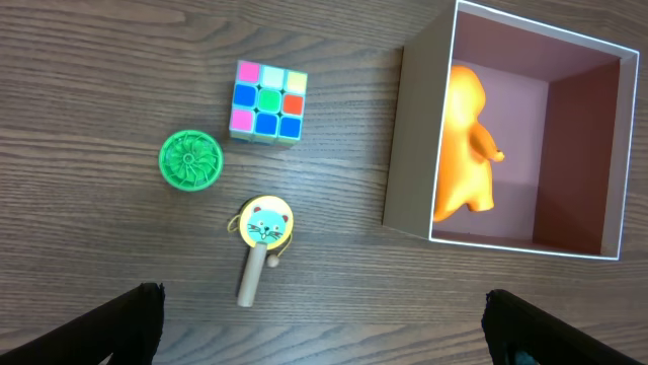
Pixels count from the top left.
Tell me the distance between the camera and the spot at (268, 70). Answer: 0.257 m.
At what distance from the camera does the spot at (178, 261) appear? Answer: 0.294 m.
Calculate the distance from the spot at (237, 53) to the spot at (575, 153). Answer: 0.358 m.
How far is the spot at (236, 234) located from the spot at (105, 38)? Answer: 0.205 m.
